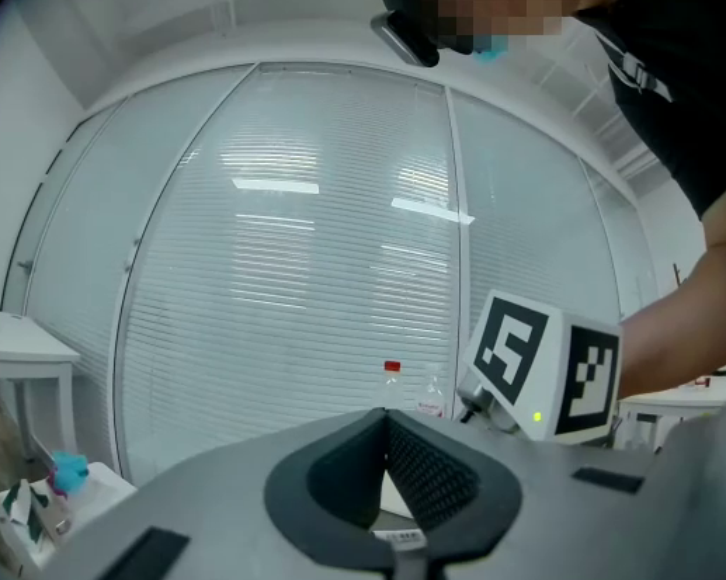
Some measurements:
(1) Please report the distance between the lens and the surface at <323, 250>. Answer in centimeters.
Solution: Approximately 64.4 centimeters.
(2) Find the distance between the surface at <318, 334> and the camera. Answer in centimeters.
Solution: 58.6 centimeters, roughly.
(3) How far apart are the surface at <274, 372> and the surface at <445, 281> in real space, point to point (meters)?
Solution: They're about 0.583 meters apart.
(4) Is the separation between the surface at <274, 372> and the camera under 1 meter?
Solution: yes
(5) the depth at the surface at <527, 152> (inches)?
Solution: About 33.5 inches from the camera.
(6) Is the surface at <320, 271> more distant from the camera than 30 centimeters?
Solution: yes
